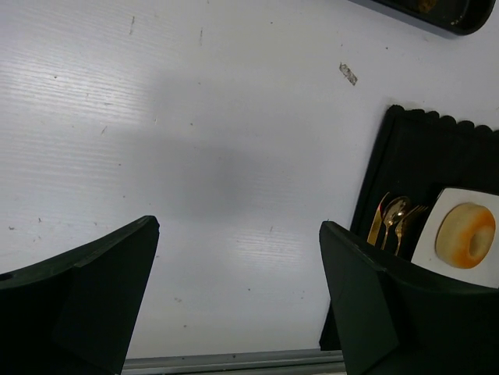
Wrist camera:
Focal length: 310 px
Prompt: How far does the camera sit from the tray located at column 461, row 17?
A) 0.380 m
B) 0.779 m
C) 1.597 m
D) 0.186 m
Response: A

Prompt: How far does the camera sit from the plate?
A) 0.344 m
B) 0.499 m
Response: B

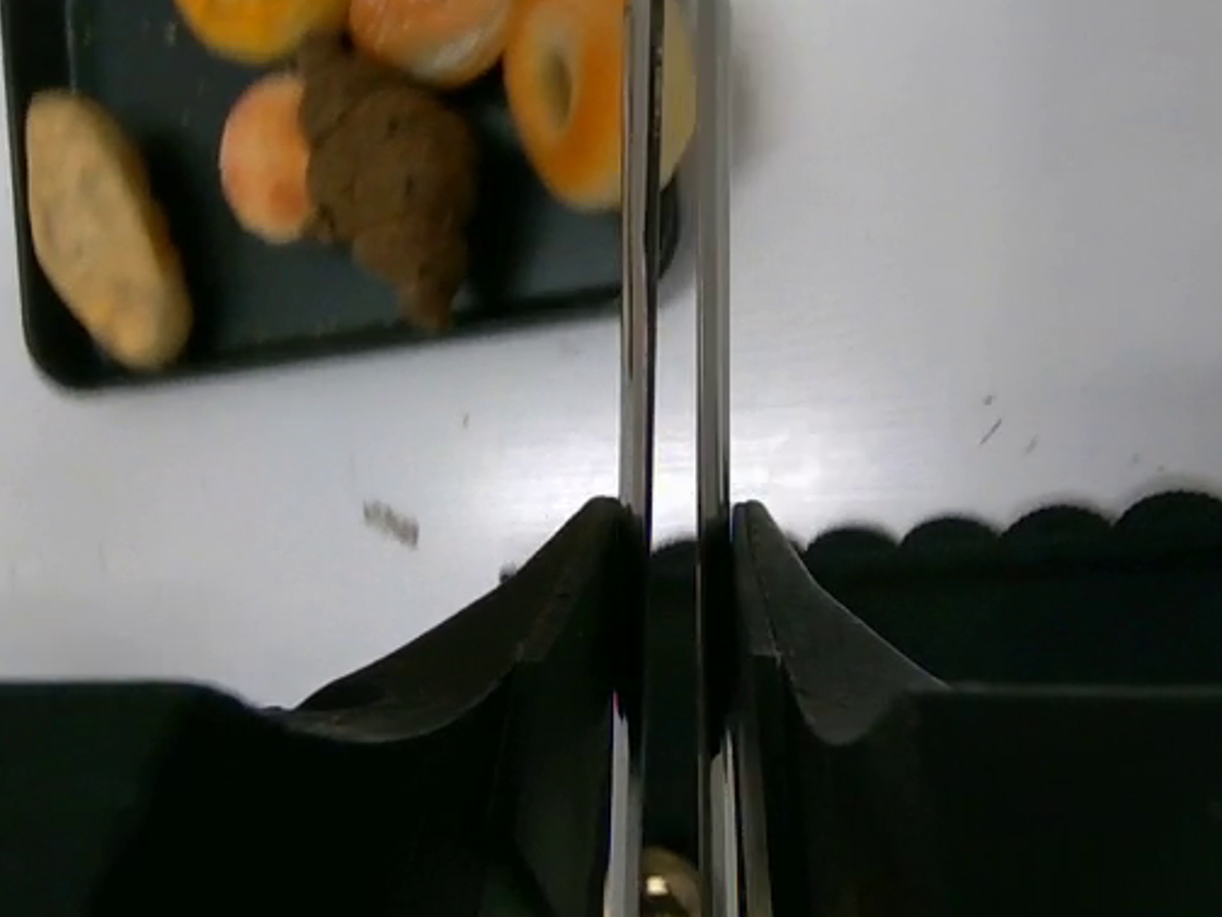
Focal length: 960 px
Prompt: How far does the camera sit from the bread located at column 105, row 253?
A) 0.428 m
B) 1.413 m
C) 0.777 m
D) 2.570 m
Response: A

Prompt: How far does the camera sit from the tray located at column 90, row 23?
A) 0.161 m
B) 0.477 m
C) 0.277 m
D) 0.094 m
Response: B

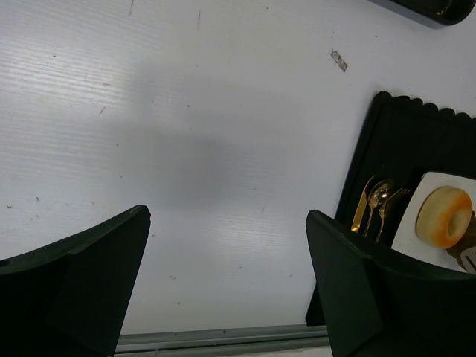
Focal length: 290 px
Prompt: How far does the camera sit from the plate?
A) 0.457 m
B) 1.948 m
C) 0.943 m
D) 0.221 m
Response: A

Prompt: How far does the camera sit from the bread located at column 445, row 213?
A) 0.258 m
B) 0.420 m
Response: B

